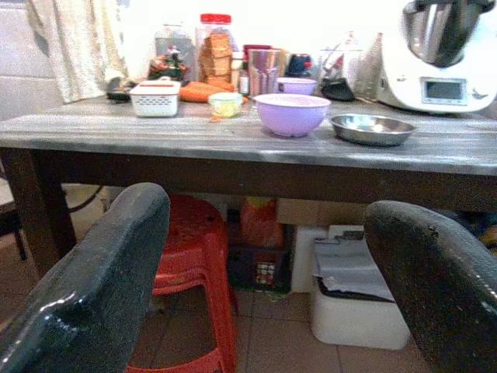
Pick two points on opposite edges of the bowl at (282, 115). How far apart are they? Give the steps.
Real size ≈ 11.8 cm
Endpoints: (258, 115), (324, 115)
Size in pixels = 324 − 258 = 66 px
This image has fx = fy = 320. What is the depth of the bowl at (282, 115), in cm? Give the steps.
Distance from the camera = focal length × real size ÷ size in pixels = 320 × 11.8 ÷ 66 = 57.2 cm
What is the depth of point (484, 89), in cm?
81.5
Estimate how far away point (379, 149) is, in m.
0.531
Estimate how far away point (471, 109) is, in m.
0.804
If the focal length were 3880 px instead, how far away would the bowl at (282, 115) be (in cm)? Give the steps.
Distance from the camera = focal length × real size ÷ size in pixels = 3880 × 11.8 ÷ 66 = 693.7 cm
